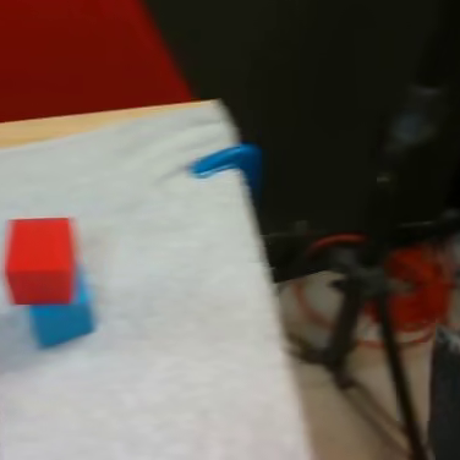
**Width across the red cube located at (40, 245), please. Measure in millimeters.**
The span of the red cube located at (40, 245) from edge to edge is 41 millimeters.

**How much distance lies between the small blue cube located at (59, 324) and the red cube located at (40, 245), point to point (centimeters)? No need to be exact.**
Between the small blue cube located at (59, 324) and the red cube located at (40, 245), the distance is 6 centimeters.

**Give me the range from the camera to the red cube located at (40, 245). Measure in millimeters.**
From where the picture was taken, the red cube located at (40, 245) is about 456 millimeters away.

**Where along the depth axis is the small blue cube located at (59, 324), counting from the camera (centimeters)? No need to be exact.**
The depth of the small blue cube located at (59, 324) is 49 centimeters.

